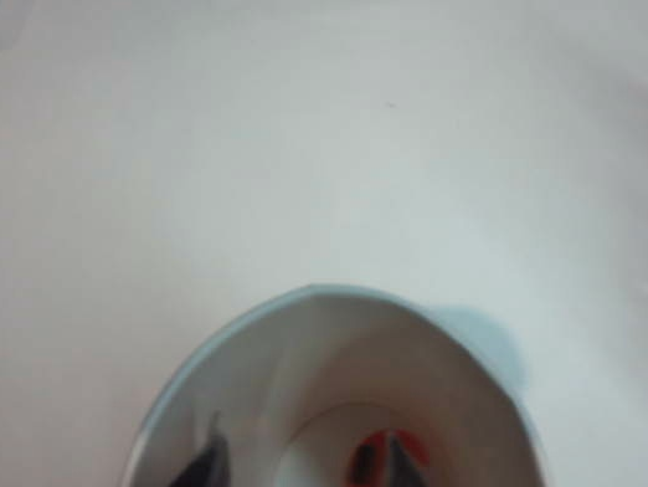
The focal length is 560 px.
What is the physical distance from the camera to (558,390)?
17.9cm

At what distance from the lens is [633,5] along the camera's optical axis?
242 millimetres

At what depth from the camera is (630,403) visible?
0.574ft

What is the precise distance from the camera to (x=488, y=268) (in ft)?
0.65

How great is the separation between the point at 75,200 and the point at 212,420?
0.473ft

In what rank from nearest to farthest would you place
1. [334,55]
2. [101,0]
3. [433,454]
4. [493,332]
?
1. [433,454]
2. [493,332]
3. [334,55]
4. [101,0]

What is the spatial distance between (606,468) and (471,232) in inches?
3.39

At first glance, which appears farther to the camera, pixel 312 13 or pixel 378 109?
pixel 312 13

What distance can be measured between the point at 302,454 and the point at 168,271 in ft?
0.28

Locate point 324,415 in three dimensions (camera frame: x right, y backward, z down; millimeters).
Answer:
(0, -170, 51)

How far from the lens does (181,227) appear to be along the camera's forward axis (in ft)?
0.72

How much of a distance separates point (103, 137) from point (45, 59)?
57 mm

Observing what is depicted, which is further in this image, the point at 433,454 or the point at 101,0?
the point at 101,0

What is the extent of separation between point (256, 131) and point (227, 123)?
0.043 feet

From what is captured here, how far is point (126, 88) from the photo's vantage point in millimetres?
251

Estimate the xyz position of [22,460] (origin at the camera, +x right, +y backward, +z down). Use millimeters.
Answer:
(-96, -189, 69)

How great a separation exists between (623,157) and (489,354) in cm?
9.6

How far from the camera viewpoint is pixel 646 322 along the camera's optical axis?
0.18m

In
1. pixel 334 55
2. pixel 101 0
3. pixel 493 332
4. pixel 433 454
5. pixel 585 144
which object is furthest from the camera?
pixel 101 0

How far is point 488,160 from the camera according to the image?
0.22 metres

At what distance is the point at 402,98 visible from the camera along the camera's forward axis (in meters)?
0.23

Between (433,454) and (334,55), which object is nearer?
(433,454)

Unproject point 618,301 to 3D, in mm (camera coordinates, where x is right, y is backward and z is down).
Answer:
(100, -188, 20)
